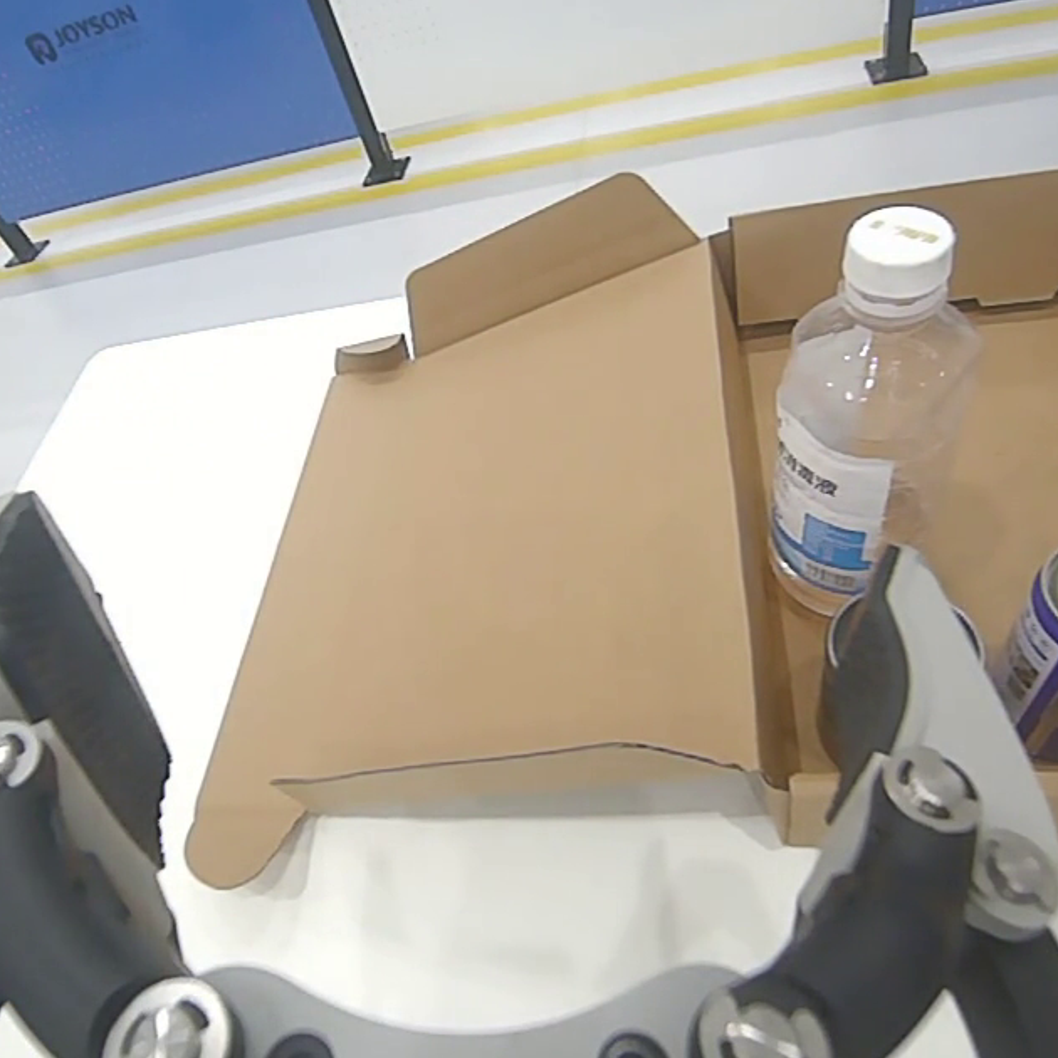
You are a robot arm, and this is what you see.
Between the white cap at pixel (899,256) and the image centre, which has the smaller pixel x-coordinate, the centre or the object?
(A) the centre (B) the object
A
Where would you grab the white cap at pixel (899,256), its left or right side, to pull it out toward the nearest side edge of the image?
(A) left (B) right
B
